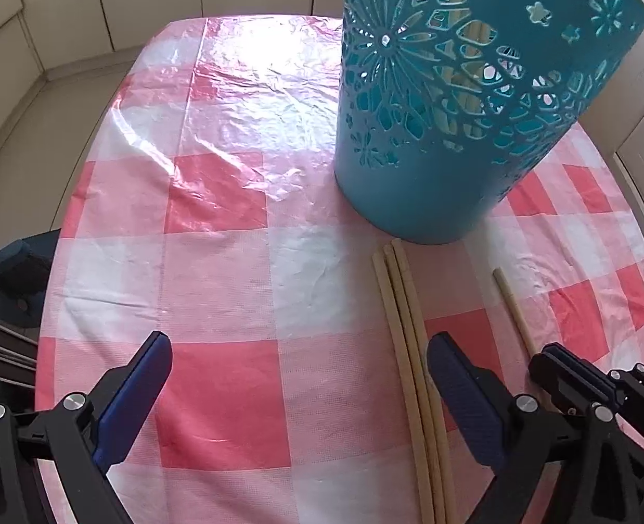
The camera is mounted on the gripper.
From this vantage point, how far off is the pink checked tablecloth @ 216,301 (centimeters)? 13.9 cm or so.
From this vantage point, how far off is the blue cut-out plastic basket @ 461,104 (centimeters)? 8.7 cm or so.
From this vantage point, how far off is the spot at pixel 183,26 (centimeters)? 25.0 cm or so.
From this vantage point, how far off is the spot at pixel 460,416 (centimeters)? 8.5 cm or so.
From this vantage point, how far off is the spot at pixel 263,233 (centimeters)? 15.9 cm or so.
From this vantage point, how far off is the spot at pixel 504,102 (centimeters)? 7.9 cm or so.
